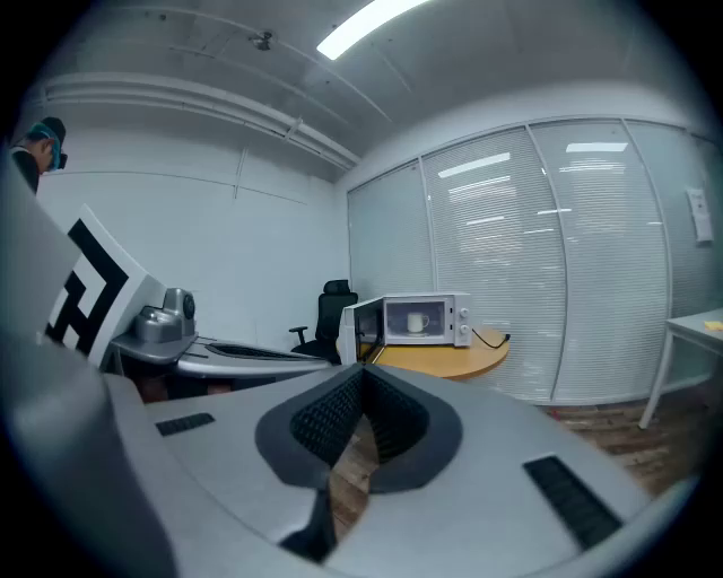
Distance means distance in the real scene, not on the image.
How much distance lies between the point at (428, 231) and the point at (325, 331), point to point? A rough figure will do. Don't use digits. One hundred fifty-eight centimetres.
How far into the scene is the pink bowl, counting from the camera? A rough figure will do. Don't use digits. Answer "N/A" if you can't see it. N/A
